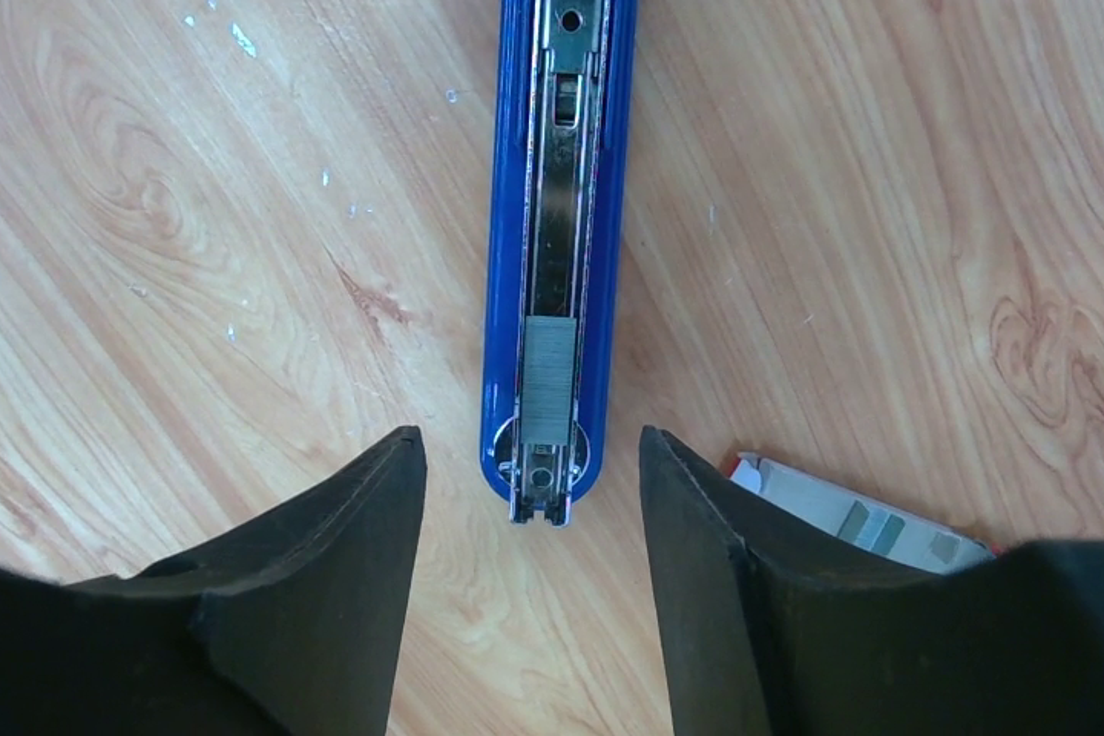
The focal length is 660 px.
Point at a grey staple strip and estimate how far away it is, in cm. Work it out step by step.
Position in the image: (549, 330)
Edges: (522, 379), (573, 382)
Span in the image = sqrt((573 - 522)^2 + (382 - 379)^2) = 51 px
Real span: about 1.3 cm
Depth = focal length * real span / span in the image = 660 * 1.3 / 51 = 16.8 cm
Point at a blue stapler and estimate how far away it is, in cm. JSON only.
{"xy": [568, 37], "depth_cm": 13.8}
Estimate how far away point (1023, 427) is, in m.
0.195
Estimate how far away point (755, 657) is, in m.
0.070
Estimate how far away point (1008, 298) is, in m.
0.182
